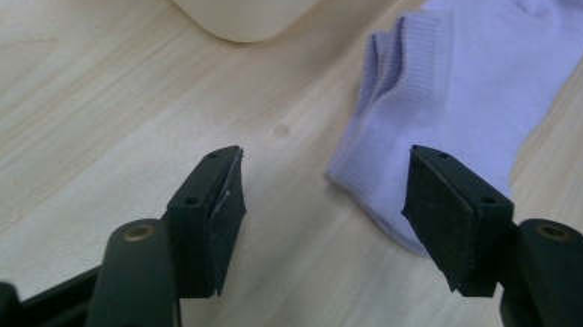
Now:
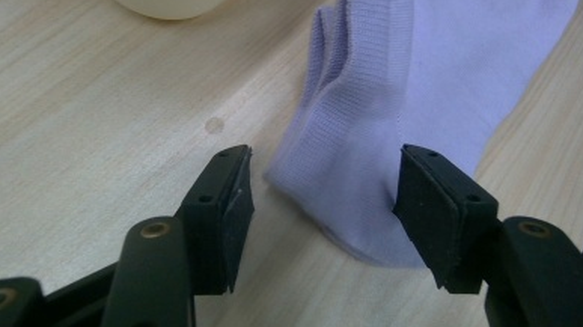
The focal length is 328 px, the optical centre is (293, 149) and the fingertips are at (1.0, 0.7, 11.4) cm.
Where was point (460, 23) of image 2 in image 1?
[490, 45]
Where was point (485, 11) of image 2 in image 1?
[511, 34]
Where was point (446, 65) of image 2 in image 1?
[479, 81]
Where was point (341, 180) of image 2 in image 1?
[392, 178]
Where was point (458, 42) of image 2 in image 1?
[488, 61]
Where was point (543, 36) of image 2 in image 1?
[566, 56]
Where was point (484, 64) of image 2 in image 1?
[513, 80]
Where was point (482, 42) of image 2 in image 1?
[510, 61]
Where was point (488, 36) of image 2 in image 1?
[516, 56]
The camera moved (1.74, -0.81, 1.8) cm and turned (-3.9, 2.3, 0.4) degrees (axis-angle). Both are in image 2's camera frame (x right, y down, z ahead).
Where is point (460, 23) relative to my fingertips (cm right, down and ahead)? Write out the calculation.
In image 1: (490, 45)
Lens distortion: small, but there's too little parallax to triangulate reliably
Depth ≈ 15.0 cm
Right of the camera = (x - centre x) × depth / focal length = (460 - 293) × 15.0 / 328 = 7.6 cm
Down from the camera = (y - centre y) × depth / focal length = (23 - 149) × 15.0 / 328 = -5.8 cm
Offset = (right, down, depth) - fingertips = (7.6, -5.8, 15.0) - (1.0, 0.7, 11.4) = (6.6, -6.5, 3.6) cm
If I closed now, would that point be between the fingertips? no
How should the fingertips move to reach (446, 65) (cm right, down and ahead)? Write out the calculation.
In image 1: (479, 81)
Lens distortion: small
Corrected for the turn = (479, 81) rotated by (3.9, -2.3, -0.4) degrees = (464, 58)
Parallax in x = 464 - 446 = 18 px
Pixels from centre = 464 - 293 = 171 px
Depth = (focal length × move right - pixels from centre × move ahead) / parallax = (328 × 1.74 - 171 × 1.8) / 18 = (570.72 - 307.8) / 18 = 262.92 / 18 = 14.6 cm
Right of the camera = (x - centre x) × depth / focal length = (446 - 293) × 14.6 / 328 = 6.8 cm
Down from the camera = (y - centre y) × depth / focal length = (65 - 149) × 14.6 / 328 = -3.7 cm
Offset = (right, down, depth) - fingertips = (6.8, -3.7, 14.6) - (1.0, 0.7, 11.4) = (5.8, -4.4, 3.2) cm
If I closed now, would that point be between the fingertips? no
